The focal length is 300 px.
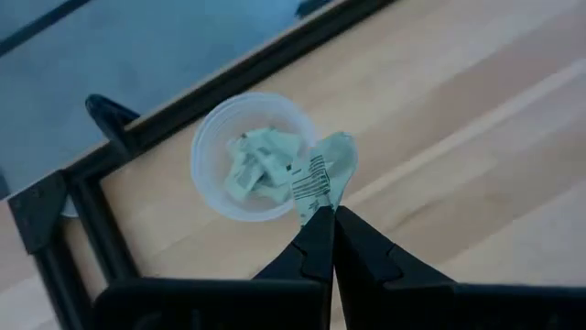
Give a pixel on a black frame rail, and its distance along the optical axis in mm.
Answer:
(101, 228), 291 mm

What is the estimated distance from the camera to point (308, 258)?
66mm

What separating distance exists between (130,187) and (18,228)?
108 millimetres

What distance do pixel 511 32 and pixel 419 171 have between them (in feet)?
0.597

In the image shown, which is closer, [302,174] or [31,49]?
[302,174]

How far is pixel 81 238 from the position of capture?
0.299 metres

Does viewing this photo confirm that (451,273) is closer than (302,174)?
No

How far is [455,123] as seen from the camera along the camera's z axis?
0.301 metres

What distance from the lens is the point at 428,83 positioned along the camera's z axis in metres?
0.311

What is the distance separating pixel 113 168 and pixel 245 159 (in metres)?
0.147

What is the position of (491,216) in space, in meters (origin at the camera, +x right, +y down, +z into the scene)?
(0.188, 0.047, 0.282)

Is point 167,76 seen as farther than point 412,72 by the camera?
Yes

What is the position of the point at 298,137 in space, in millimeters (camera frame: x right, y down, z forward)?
(2, -28, 269)

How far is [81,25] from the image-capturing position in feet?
4.410

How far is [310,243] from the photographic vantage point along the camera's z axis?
0.074m

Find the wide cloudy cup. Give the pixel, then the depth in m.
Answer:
(212, 183), 0.271 m

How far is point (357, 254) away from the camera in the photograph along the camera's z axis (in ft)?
0.229

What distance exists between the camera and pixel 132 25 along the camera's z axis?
4.334 feet

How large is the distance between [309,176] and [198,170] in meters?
0.168
